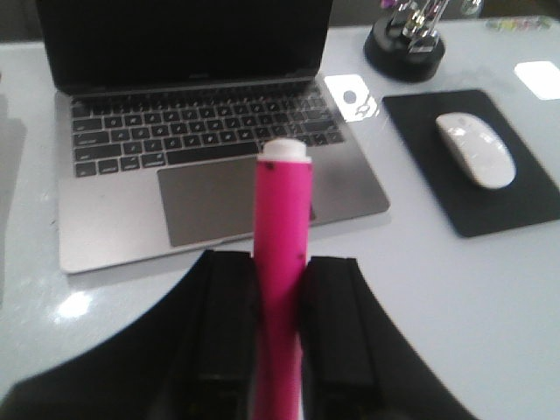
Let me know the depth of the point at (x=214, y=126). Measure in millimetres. I'd say 459 mm.
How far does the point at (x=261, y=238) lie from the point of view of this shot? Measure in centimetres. It's 10.9 cm away.
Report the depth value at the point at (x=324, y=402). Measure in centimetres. Looks like 7.3 cm.
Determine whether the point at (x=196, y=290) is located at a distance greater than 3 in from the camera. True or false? true
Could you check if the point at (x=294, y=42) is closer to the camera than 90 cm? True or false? true
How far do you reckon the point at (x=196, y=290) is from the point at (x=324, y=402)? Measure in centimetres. I get 3.7 cm.
